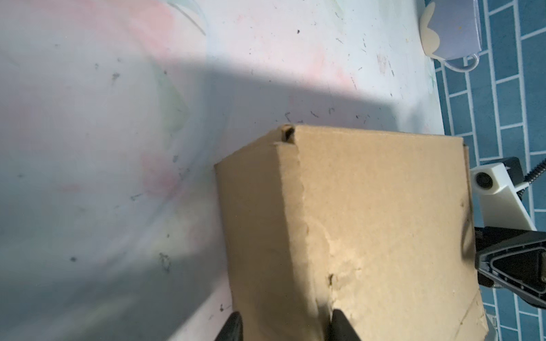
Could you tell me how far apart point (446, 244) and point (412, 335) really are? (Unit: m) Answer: Approx. 0.095 m
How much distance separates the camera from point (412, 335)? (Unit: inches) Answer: Approx. 5.2 in
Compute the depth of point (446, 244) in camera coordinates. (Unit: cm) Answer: Approx. 19.2 cm
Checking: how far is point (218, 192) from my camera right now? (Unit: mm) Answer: Approx. 117 mm
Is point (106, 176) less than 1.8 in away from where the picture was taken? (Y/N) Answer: N
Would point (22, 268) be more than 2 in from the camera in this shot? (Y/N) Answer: Y
